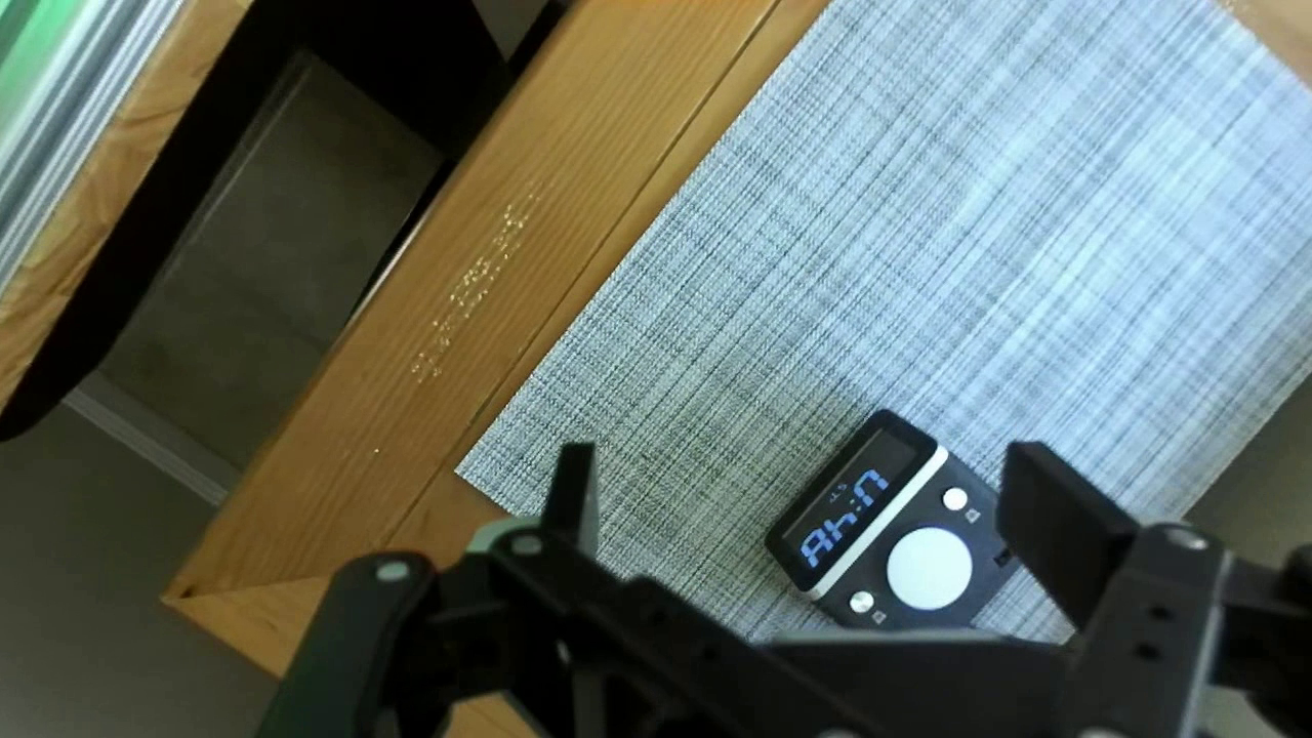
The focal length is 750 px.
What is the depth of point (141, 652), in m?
0.690
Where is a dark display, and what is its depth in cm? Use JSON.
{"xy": [849, 503], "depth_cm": 36.6}
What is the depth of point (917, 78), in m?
0.390
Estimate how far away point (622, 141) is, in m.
0.390
